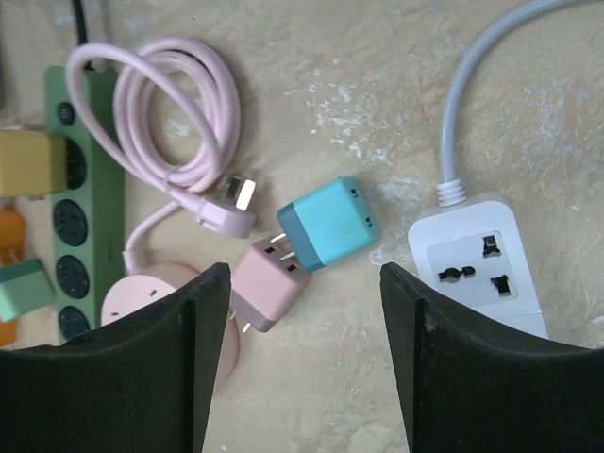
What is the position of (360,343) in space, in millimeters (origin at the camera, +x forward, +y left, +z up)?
(240, -34, -72)

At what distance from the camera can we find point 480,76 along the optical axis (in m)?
0.18

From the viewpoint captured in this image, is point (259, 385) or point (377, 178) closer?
point (377, 178)

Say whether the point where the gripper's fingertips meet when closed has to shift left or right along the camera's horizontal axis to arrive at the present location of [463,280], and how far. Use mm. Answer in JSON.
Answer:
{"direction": "right", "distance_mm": 76}

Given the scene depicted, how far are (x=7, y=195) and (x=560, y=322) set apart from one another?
334 mm

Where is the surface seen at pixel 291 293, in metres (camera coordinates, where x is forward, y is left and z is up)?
(0.223, 0.010, -0.038)

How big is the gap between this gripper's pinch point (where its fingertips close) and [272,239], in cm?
9.9

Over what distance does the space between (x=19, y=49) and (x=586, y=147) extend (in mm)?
406

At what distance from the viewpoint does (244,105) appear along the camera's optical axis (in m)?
0.23

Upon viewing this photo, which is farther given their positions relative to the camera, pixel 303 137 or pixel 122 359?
pixel 303 137

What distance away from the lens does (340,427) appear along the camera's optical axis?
0.852ft

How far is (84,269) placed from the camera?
28.5 centimetres

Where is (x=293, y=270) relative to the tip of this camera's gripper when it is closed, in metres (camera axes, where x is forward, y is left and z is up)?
(0.084, 0.008, -0.009)

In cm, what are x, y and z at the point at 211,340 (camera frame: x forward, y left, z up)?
(12.2, 3.2, -3.6)

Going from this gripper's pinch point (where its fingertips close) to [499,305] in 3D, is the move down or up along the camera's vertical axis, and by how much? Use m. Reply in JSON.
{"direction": "down", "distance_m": 0.019}

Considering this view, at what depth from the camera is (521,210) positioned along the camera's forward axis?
7.42 inches

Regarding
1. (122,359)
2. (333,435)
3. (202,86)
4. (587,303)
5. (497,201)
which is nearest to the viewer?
(122,359)

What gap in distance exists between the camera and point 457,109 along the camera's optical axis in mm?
184

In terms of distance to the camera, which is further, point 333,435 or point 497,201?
point 333,435

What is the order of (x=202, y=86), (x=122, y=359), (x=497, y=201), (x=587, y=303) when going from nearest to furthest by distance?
(x=122, y=359)
(x=497, y=201)
(x=587, y=303)
(x=202, y=86)

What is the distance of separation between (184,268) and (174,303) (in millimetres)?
184

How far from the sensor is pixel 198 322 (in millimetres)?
107

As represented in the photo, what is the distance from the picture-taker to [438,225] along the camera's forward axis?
0.18 metres

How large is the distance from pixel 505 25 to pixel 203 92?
0.541 ft

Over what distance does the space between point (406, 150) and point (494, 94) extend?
5.0cm

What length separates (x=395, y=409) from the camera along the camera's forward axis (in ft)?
0.79

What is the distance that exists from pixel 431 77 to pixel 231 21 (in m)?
0.13
